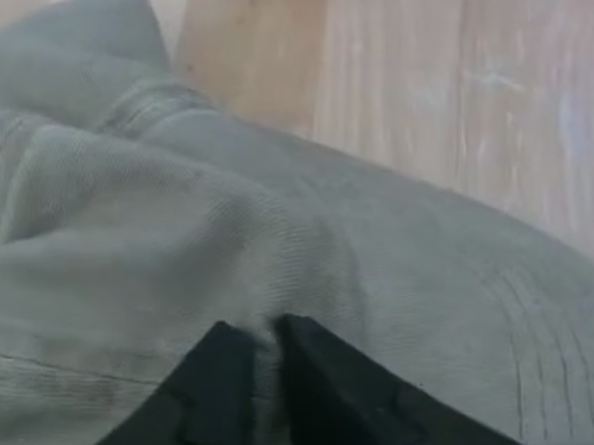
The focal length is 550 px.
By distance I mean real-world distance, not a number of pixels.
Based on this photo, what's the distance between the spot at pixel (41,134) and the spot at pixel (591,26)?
approx. 7.3 in
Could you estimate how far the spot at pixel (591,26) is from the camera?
approx. 8.1 in
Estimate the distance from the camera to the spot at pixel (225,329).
approx. 3.8 in
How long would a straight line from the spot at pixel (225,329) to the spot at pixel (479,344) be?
approx. 2.2 in
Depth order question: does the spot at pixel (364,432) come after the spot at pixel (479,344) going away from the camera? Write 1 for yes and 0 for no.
0
